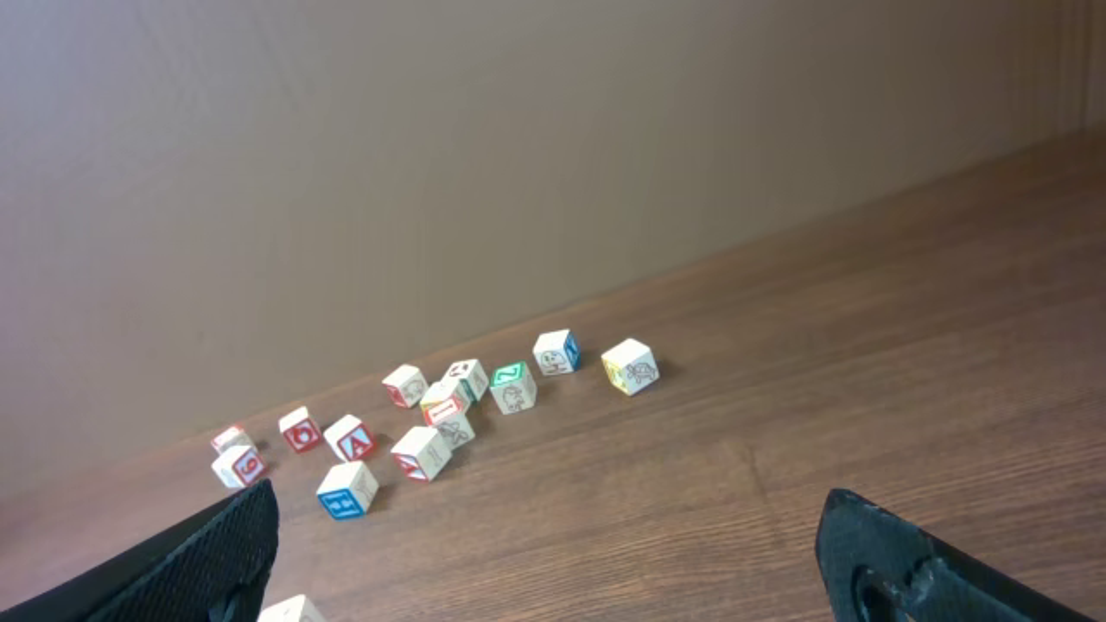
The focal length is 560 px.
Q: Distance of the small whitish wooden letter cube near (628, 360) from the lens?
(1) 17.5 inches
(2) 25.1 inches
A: 1
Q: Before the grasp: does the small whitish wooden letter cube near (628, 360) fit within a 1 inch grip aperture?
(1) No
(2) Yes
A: 1
